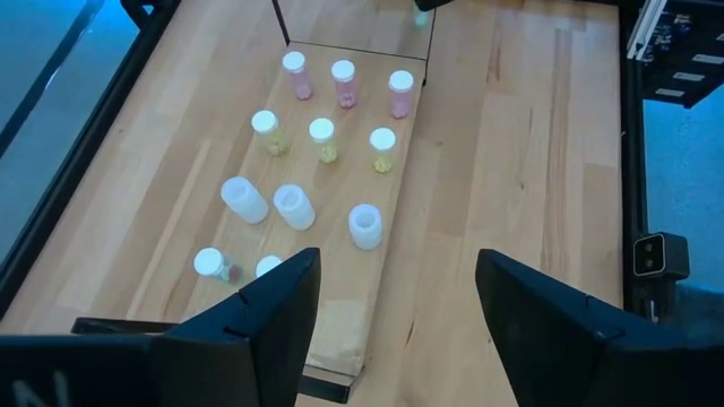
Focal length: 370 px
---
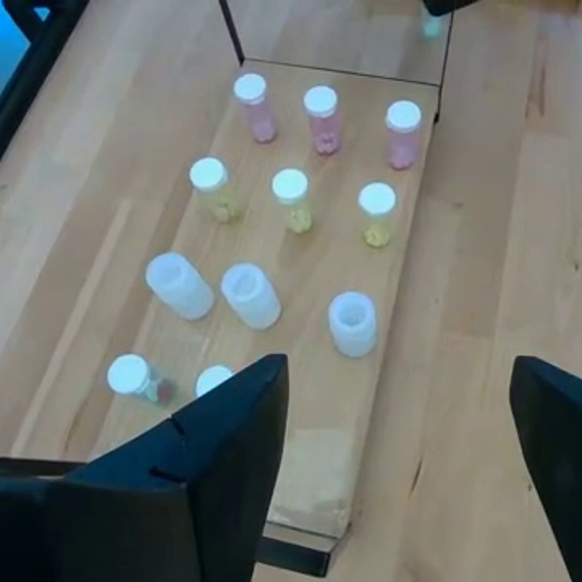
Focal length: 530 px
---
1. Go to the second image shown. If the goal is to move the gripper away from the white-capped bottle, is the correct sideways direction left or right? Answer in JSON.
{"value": "right"}
